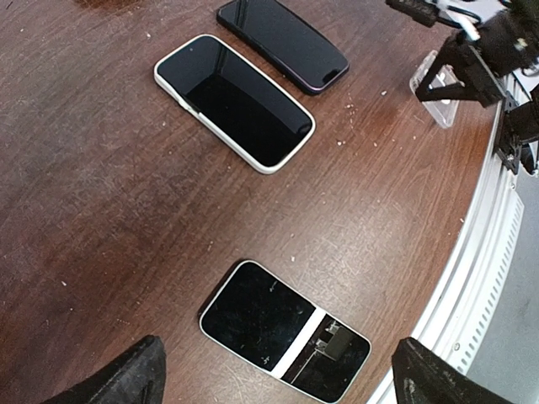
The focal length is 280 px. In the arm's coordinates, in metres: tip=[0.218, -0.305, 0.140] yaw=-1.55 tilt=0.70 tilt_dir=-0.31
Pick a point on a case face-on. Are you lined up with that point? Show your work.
Case face-on: pixel (287, 147)
Going straight down, the gripper lands at: (238, 313)
Error right in the picture ≈ 0.038 m
Error up in the picture ≈ 0.138 m
Picture right, in the arm's axes = (cos(yaw), sin(yaw)) = (cos(-1.55), sin(-1.55)) = (0.021, -1.000)
Picture up, in the arm's axes = (-sin(yaw), cos(yaw)) = (1.000, 0.021)
Move = error right * picture right + error up * picture up = 0.038 * (0.021, -1.000) + 0.138 * (1.000, 0.021) = (0.139, -0.035) m
Goal = tip + move = (0.218, -0.305) + (0.139, -0.035) = (0.357, -0.340) m
Distance to move = sqrt(0.139^2 + (-0.035)^2) = 0.143 m
Lined up (within 0.02 m)? 0.143 >= 0.02, so no
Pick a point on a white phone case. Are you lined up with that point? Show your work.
White phone case: pixel (263, 168)
Going straight down, the gripper lands at: (238, 313)
Error right in the picture ≈ 0.017 m
Error up in the picture ≈ 0.118 m
Picture right, in the arm's axes = (cos(yaw), sin(yaw)) = (cos(-1.55), sin(-1.55)) = (0.021, -1.000)
Picture up, in the arm's axes = (-sin(yaw), cos(yaw)) = (1.000, 0.021)
Move = error right * picture right + error up * picture up = 0.017 * (0.021, -1.000) + 0.118 * (1.000, 0.021) = (0.118, -0.015) m
Goal = tip + move = (0.218, -0.305) + (0.118, -0.015) = (0.336, -0.320) m
Distance to move = sqrt(0.118^2 + (-0.015)^2) = 0.119 m
Lined up (within 0.02 m)? 0.119 >= 0.02, so no
